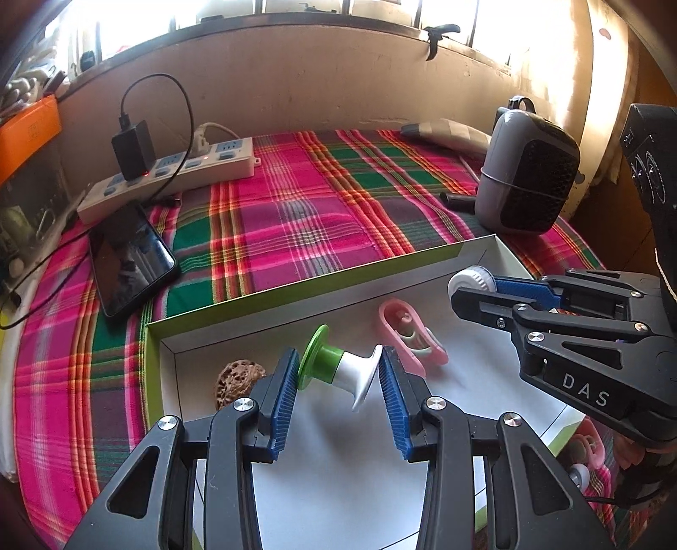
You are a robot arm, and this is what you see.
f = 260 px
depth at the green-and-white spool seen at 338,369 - 110 millimeters
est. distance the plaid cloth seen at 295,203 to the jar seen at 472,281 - 170 millimeters
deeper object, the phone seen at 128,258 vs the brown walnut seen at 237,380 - The phone
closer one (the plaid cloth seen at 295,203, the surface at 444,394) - The surface at 444,394
